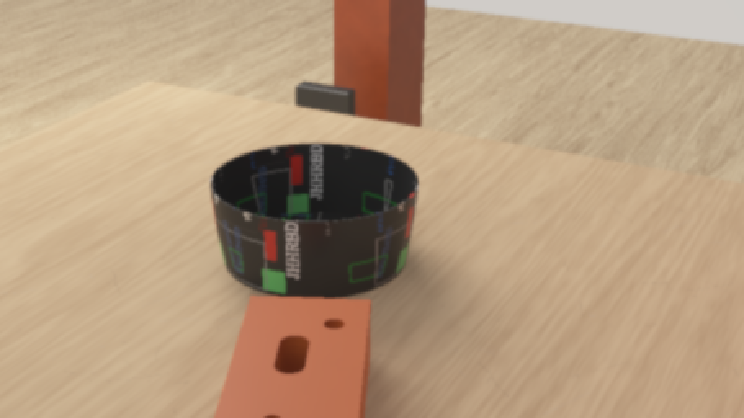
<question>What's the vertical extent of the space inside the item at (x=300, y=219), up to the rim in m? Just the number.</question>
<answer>0.07</answer>
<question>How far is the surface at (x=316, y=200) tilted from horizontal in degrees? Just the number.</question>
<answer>81</answer>
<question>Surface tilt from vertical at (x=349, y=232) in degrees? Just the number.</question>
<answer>4</answer>
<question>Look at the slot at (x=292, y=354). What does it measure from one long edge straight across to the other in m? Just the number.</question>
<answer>0.02</answer>
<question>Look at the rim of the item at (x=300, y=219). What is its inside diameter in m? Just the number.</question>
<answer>0.19</answer>
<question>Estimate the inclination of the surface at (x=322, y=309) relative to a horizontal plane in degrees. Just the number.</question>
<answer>0</answer>
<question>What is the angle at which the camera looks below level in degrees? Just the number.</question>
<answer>24</answer>
